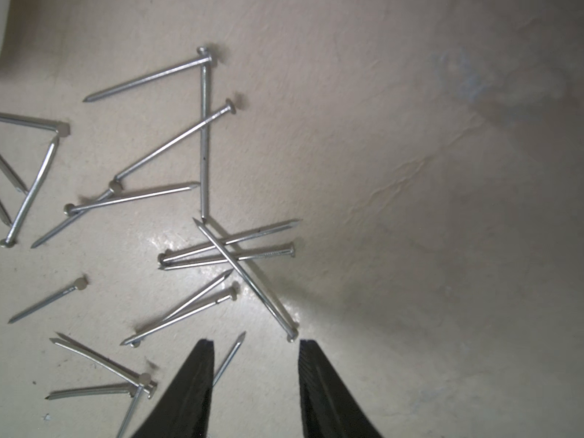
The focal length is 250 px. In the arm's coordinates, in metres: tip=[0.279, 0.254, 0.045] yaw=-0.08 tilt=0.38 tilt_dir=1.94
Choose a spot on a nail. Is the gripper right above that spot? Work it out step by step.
Nail: pixel (288, 325)
Spot straight below the gripper: (268, 314)
Gap right in the image ≈ 0.010 m
Gap up in the image ≈ -0.004 m
Image right, in the arm's axes = (cos(yaw), sin(yaw)) = (cos(-0.08), sin(-0.08)) = (0.997, -0.080)
Image up, in the arm's axes = (-sin(yaw), cos(yaw)) = (0.080, 0.997)
Move = gap right × image right + gap up × image up = 0.010 × (0.997, -0.080) + (-0.004) × (0.080, 0.997) = (0.010, -0.005) m
New position = tip + move = (0.279, 0.254) + (0.010, -0.005) = (0.289, 0.249) m
Distance to move = √(0.010² + (-0.005)²) = 0.011 m
Lined up (within 0.02 m)? 0.011 < 0.02, so yes
